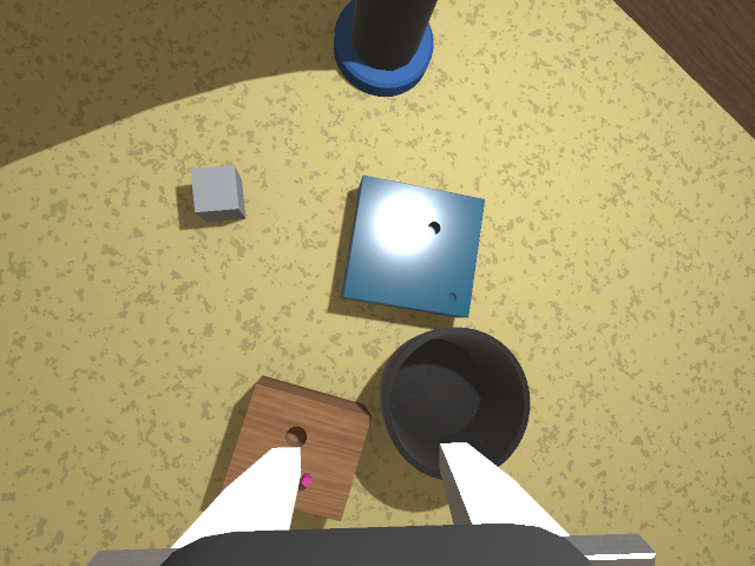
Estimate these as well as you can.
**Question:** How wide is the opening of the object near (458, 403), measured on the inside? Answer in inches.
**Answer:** 4.0 inches

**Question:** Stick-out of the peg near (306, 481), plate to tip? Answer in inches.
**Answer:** 0.4 inches

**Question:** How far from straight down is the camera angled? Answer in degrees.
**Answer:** 9°

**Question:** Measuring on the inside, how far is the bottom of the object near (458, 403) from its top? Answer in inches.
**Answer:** 2.7 inches

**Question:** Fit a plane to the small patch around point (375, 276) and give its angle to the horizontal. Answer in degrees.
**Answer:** 0°

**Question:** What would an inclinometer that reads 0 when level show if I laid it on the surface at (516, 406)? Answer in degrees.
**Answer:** 87°

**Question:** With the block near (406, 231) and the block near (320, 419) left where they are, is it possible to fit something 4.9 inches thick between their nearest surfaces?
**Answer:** no

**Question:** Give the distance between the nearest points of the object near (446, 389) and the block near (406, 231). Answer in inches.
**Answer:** 0.5 inches

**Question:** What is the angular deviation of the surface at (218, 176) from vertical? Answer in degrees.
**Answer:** 90°

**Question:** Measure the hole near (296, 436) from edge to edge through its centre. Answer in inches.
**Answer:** 0.6 inches

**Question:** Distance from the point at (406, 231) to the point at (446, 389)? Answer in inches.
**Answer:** 5.7 inches

